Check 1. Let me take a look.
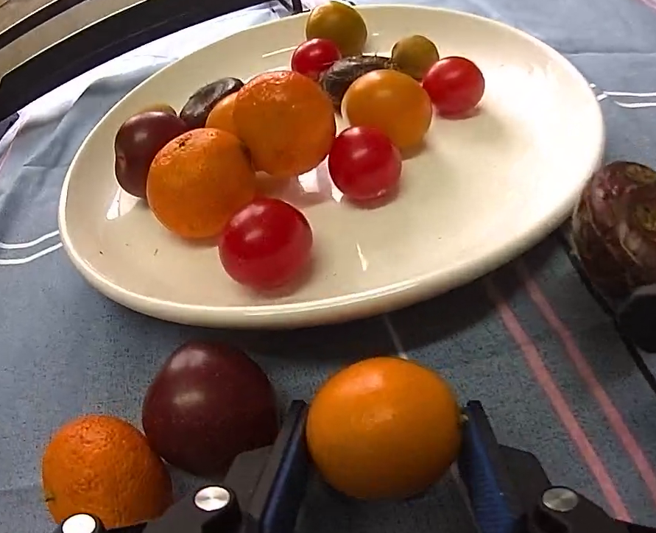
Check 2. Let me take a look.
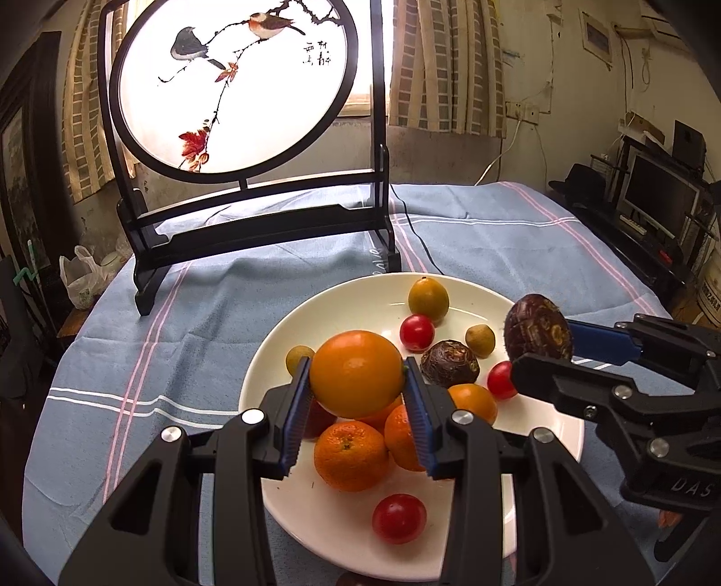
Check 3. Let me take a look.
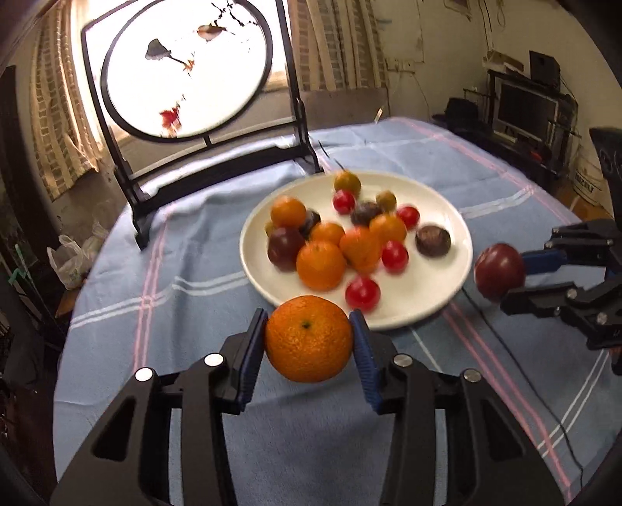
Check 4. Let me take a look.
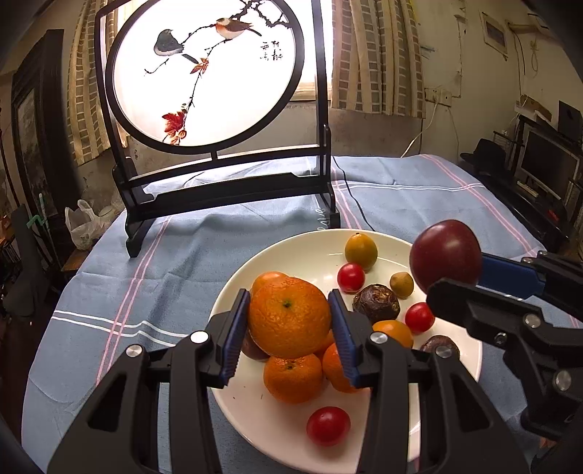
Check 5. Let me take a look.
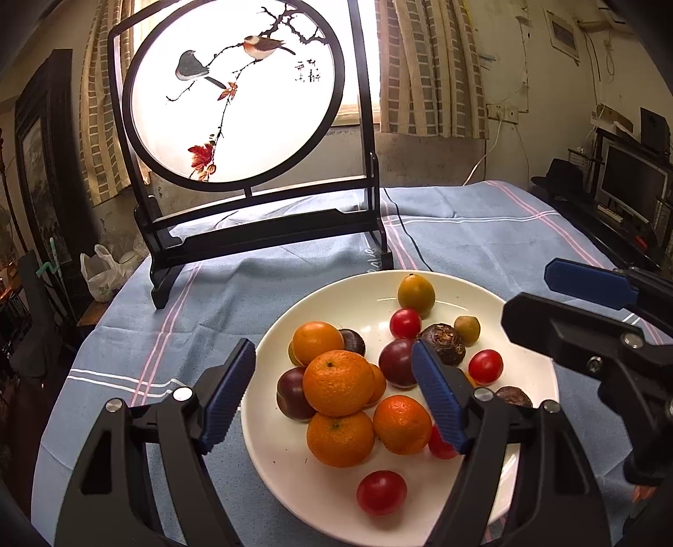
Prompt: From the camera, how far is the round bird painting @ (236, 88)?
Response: 24.4 cm

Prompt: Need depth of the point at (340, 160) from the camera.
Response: 97.0 cm

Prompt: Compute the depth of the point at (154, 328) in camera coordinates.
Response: 28.5 cm

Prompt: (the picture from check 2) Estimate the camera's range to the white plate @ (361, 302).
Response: 26.2 cm

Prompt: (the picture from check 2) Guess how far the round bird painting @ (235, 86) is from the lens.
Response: 22.0 cm

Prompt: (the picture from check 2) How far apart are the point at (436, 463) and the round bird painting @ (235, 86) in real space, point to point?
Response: 35.7 cm

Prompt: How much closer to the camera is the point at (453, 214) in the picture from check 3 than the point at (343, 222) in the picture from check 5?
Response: 12.2 cm

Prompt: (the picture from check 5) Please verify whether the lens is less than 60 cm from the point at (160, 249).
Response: yep

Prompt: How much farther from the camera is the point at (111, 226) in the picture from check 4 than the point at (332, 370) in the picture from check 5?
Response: 23.1 cm

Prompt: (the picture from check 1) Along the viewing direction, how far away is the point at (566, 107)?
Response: 17.8 cm

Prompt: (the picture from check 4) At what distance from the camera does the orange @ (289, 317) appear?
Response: 9.9 cm

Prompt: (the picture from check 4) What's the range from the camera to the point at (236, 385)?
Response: 15.1 cm

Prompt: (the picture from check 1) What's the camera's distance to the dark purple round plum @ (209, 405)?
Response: 10.9 cm

